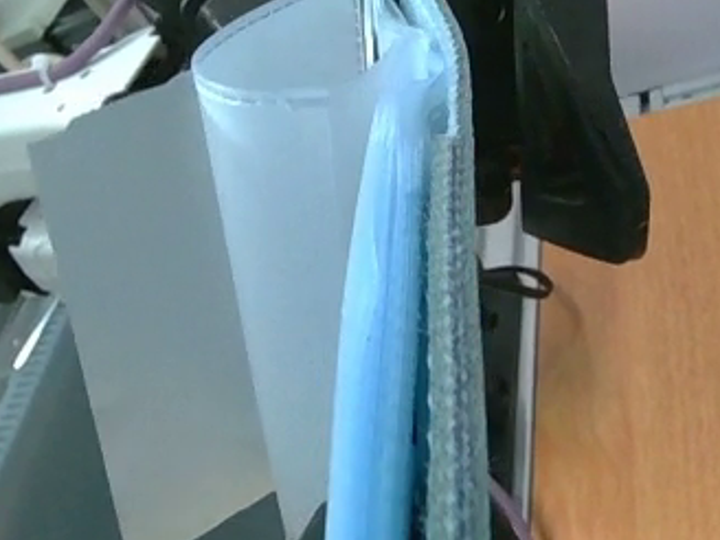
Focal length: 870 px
What's the additional depth of the spot at pixel 716,183 compared with the spot at pixel 479,66?
Answer:
35.3 centimetres.
From where the camera stands, is the spot at pixel 51,372 or the spot at pixel 512,20 closer?
Answer:
It's the spot at pixel 512,20.
Is the spot at pixel 14,402 more distant from the camera than 150 centimetres?
Answer:
No.
What's the distance to the spot at pixel 574,519 from the camera position?
Answer:
Around 46.8 centimetres.
Checking: how far is the spot at pixel 714,295 from my camera right now?
Answer:
It's roughly 50.5 centimetres from the lens.
